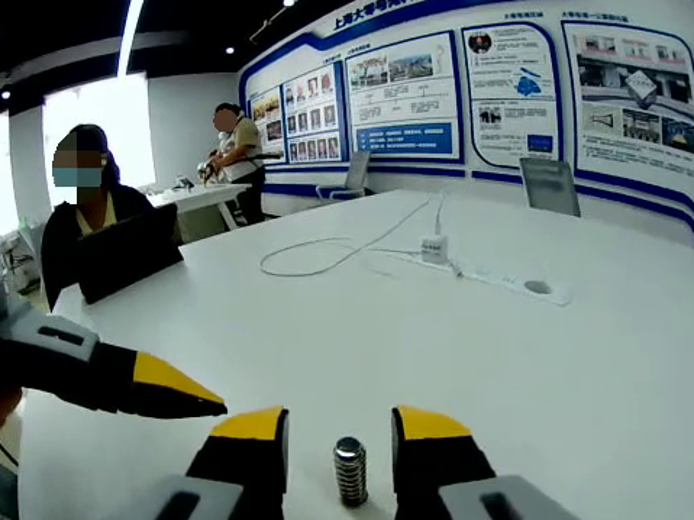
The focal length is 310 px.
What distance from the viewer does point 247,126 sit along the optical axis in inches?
91.54

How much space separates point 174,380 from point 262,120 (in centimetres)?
443.0

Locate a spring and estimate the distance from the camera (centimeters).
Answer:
(349, 483), 12.0 centimeters

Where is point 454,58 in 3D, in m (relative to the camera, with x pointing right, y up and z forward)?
(0.797, 1.493, 1.798)

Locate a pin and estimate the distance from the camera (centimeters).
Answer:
(349, 448), 11.6 centimeters

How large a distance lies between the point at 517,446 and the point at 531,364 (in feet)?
0.311

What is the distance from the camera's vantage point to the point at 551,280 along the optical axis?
36.9cm

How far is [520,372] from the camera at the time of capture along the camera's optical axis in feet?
0.712

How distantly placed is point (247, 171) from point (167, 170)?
2.246 metres

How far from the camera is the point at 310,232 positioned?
682 millimetres

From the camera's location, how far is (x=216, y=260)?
1.797 ft

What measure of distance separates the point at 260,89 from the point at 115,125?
7.072 ft

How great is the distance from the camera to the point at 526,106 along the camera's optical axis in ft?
5.160

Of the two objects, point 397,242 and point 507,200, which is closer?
point 397,242

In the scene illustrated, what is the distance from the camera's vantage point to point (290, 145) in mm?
3598

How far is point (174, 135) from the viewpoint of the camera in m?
3.682

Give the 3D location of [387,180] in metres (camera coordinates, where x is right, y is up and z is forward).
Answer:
(0.371, 0.727, 2.700)

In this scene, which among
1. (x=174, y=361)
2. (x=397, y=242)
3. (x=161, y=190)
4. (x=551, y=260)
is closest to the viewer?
(x=174, y=361)

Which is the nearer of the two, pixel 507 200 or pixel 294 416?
pixel 294 416
